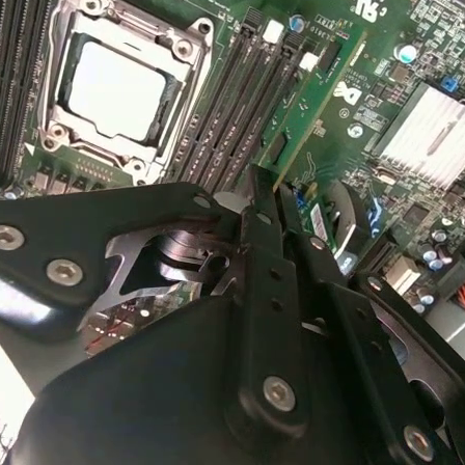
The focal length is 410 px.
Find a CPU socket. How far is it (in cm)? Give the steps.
Location: (126, 74)
Edges: (96, 159), (141, 11)
Apparent size = sqrt((141 - 96)^2 + (159 - 11)^2) = 155 px
Real size ≈ 8.2 cm
Distance = focal length * real size / apparent size = 410 * 8.2 / 155 = 21.7 cm
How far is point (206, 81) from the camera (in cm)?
20.9
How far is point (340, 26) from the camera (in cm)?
19.4
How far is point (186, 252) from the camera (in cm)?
11.5
